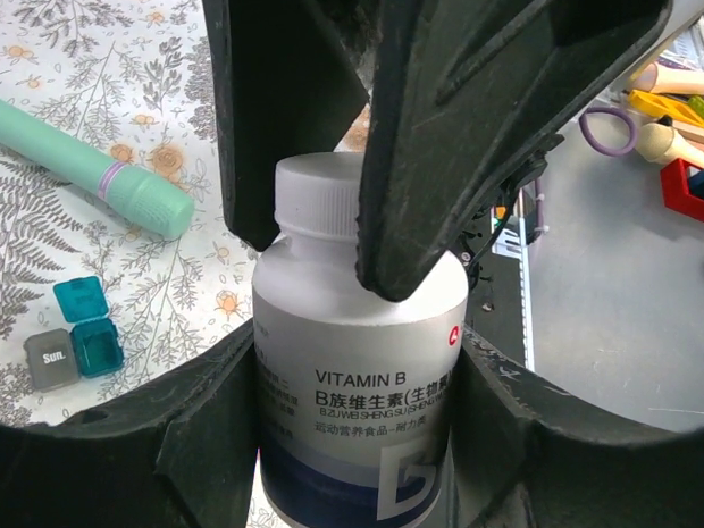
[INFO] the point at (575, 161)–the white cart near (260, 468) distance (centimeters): Not visible.
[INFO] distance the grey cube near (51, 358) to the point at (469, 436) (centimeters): 32.9
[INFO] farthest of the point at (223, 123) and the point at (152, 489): point at (223, 123)
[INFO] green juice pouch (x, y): Green juice pouch not found.
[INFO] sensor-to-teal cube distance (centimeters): 35.3
